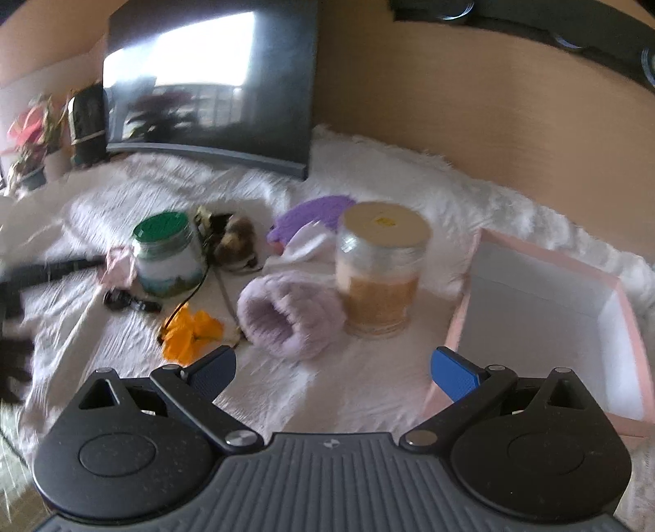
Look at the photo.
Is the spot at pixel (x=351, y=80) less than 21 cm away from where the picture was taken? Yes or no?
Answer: no
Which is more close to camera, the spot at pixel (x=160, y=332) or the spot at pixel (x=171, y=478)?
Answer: the spot at pixel (x=171, y=478)
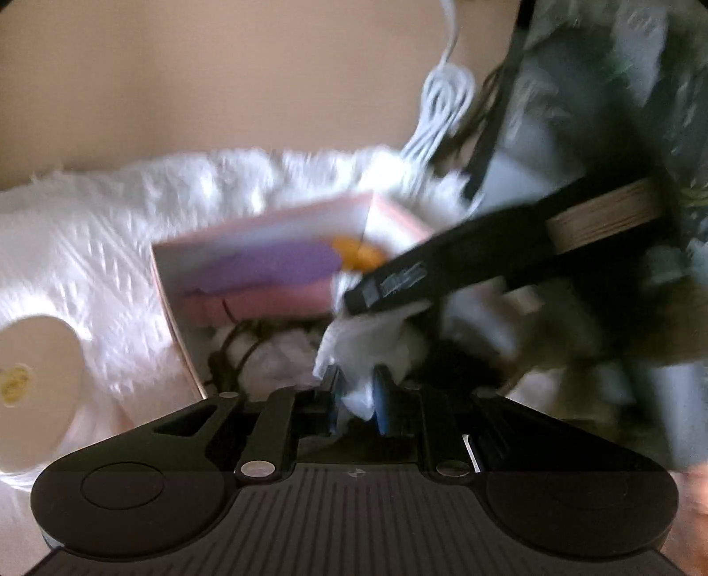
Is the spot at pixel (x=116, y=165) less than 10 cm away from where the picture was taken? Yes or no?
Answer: no
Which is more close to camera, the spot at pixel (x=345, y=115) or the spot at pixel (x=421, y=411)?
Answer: the spot at pixel (x=421, y=411)
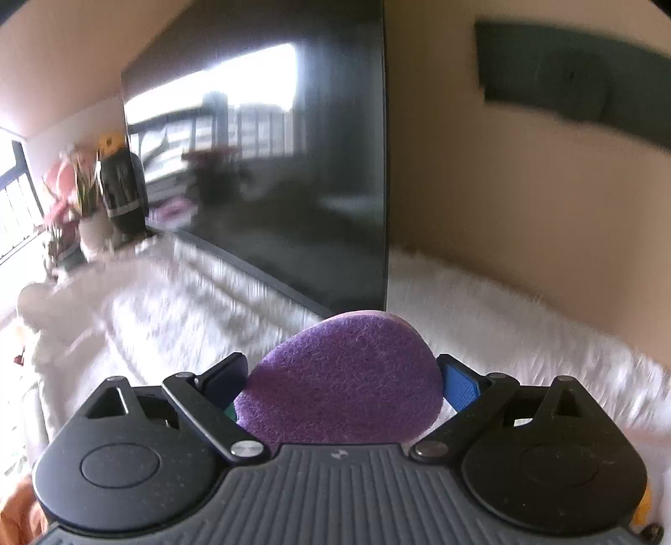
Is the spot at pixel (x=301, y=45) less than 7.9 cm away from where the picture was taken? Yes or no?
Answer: no
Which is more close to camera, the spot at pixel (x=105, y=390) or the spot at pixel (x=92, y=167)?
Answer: the spot at pixel (x=105, y=390)
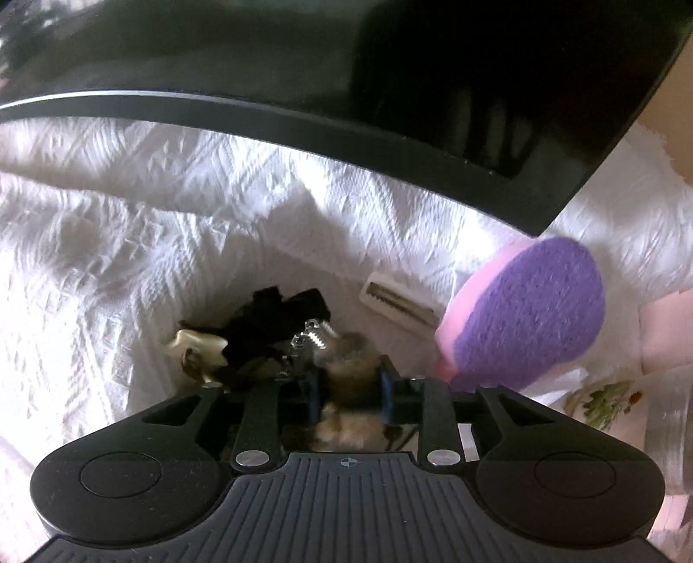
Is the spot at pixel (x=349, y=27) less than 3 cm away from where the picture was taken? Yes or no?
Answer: no
